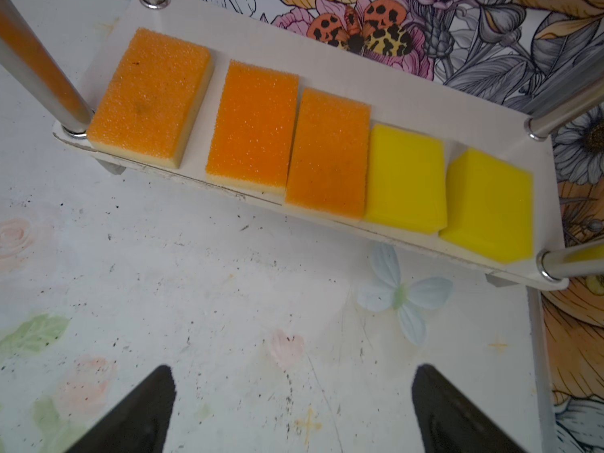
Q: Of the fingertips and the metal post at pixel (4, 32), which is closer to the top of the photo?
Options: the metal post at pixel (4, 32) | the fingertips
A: the metal post at pixel (4, 32)
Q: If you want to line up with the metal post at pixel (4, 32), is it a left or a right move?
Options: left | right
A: left
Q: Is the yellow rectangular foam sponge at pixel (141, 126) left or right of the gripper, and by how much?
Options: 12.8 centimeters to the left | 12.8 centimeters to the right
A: 12.8 centimeters to the left
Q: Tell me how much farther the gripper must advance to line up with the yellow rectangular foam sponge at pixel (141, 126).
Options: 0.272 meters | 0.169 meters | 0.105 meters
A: 0.169 meters
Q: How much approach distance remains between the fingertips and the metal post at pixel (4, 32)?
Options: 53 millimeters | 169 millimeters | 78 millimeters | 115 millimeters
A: 115 millimeters
